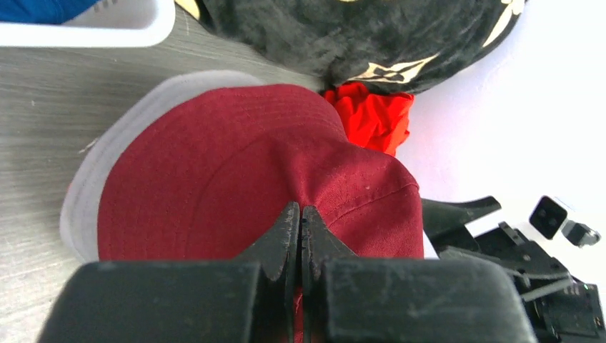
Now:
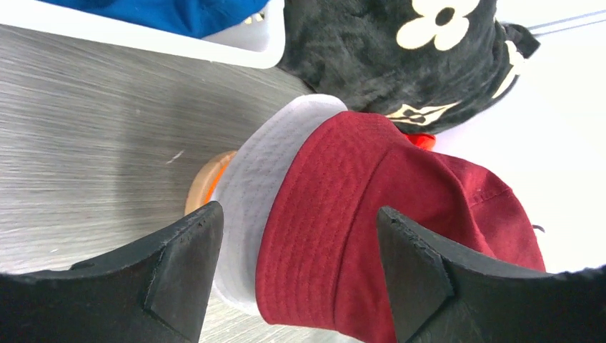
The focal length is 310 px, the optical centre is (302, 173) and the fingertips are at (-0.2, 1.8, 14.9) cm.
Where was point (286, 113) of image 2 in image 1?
[151, 98]
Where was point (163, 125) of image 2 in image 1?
[69, 114]
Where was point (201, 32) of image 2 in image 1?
[57, 15]
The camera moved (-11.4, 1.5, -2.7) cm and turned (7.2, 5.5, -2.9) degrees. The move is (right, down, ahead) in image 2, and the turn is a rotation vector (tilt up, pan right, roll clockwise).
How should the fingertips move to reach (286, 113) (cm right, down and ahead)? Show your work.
Match in image 1: (151, 98)
Lens distortion: small
Without the rotation = (151, 98) rotated by (-7.2, -5.5, 2.9) degrees = (120, 127)
Disparity in x = 120 - 286 = -166 px
Pixels from centre = 120 - 302 = -182 px
Depth = (focal length * move right - pixels from centre * move ahead) / disparity = (310 * (-11.4) - (-182) * (-2.7)) / (-166) = (-3534 - 491.4) / (-166) = -4025.4 / (-166) = 24.2 cm
Right of the camera = (x - centre x) * depth / focal length = (286 - 302) * 24.2 / 310 = -1.2 cm
Down from the camera = (y - centre y) * depth / focal length = (113 - 173) * 24.2 / 310 = -4.7 cm
From the fingertips = (right, down, depth) - fingertips = (-1.2, -4.7, 24.2) - (-0.2, 1.8, 14.9) = (-1.0, -6.5, 9.3) cm
Between the fingers? no
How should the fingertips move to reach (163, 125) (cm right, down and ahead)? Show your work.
Match in image 1: (69, 114)
Lens distortion: small
Without the rotation = (69, 114) rotated by (-7.2, -5.5, 2.9) degrees = (27, 137)
Disparity in x = 27 - 163 = -136 px
Pixels from centre = 27 - 302 = -275 px
Depth = (focal length * move right - pixels from centre * move ahead) / disparity = (310 * (-11.4) - (-275) * (-2.7)) / (-136) = (-3534 - 742.5) / (-136) = -4276.5 / (-136) = 31.4 cm
Right of the camera: about -14.3 cm
Down from the camera: about -4.9 cm
From the fingertips = (right, down, depth) - fingertips = (-14.3, -4.9, 31.4) - (-0.2, 1.8, 14.9) = (-14.1, -6.7, 16.5) cm
Between the fingers? no
